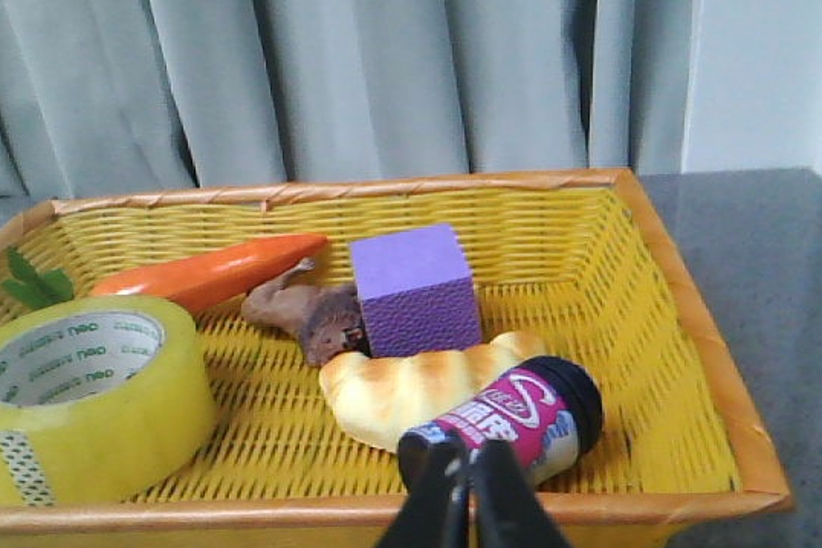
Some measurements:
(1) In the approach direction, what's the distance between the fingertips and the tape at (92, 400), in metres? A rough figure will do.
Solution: 0.19 m
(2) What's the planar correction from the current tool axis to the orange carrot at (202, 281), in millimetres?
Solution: 155 mm to the left / 83 mm down
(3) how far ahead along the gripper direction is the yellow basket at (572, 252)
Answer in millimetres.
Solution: 353 mm
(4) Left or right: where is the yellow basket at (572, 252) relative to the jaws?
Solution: right
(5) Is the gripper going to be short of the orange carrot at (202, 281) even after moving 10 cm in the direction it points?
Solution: yep
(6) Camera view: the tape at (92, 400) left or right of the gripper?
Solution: left
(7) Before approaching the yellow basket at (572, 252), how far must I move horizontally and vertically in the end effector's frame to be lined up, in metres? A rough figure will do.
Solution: 0.07 m to the right / 0.07 m down
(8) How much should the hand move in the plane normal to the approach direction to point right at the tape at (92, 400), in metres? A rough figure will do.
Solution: 0.16 m to the left / 0.09 m down
